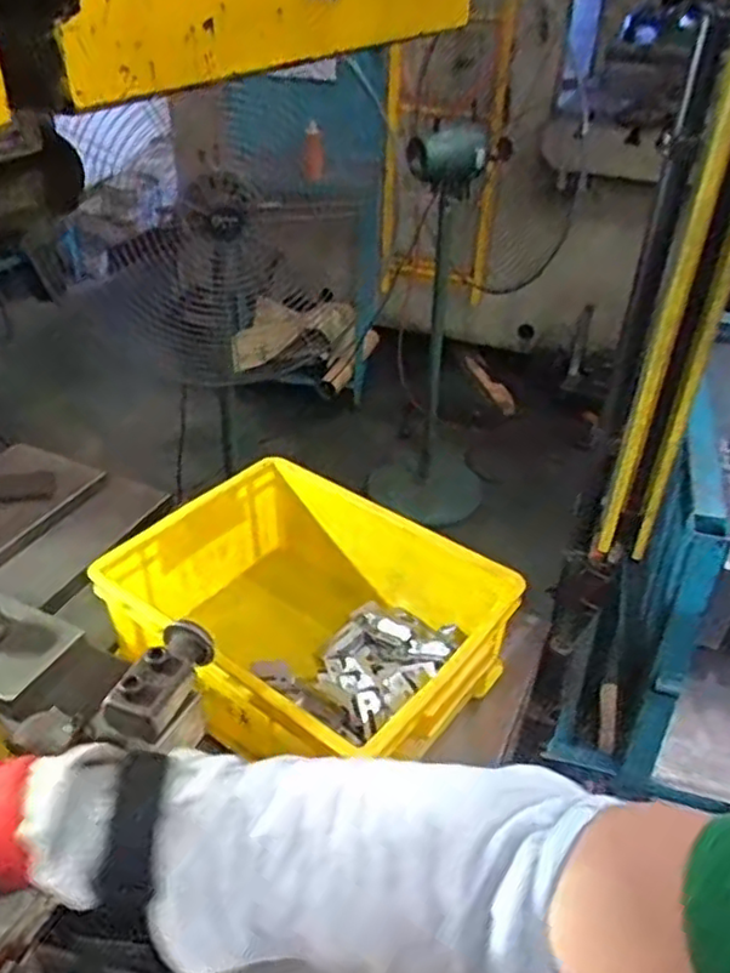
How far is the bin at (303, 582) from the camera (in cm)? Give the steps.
Opposite edges: (105, 554), (451, 724)
Real span ≈ 38.2 cm
Span in pixels = √((451 − 105)² + (724 − 554)²) = 386 px
Focal length ≈ 760 px
Distance from the camera = focal length × real span ÷ span in pixels = 760 × 38.2 ÷ 386 = 75.2 cm
